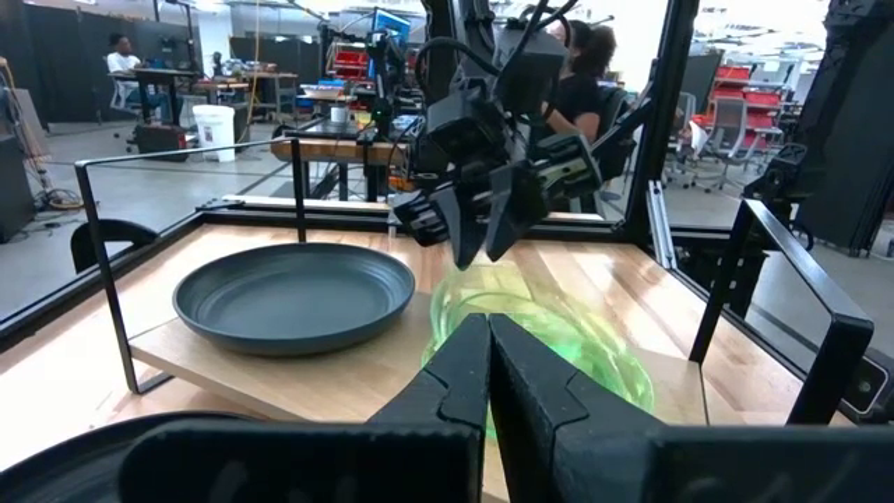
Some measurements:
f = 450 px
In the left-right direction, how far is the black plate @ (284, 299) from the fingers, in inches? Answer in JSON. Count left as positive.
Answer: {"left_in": 6.5}
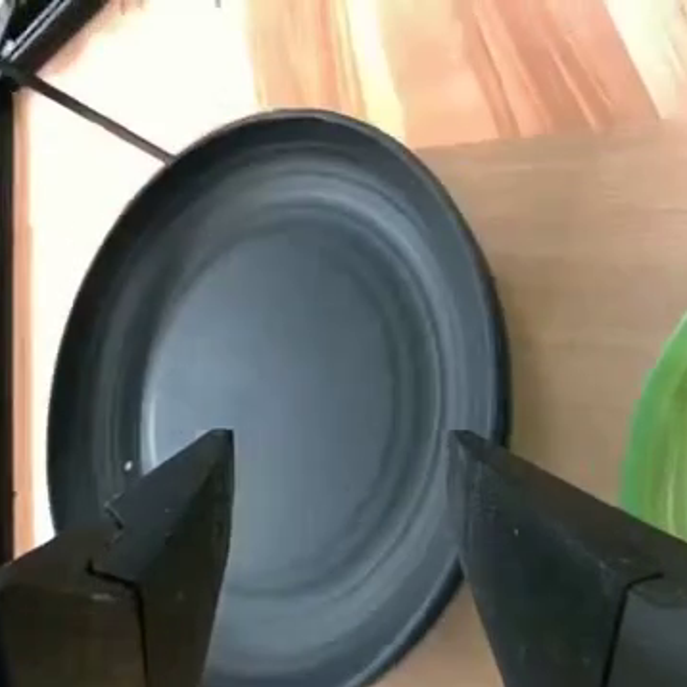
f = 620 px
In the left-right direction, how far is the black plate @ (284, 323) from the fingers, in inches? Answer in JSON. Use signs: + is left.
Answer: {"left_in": 0.5}
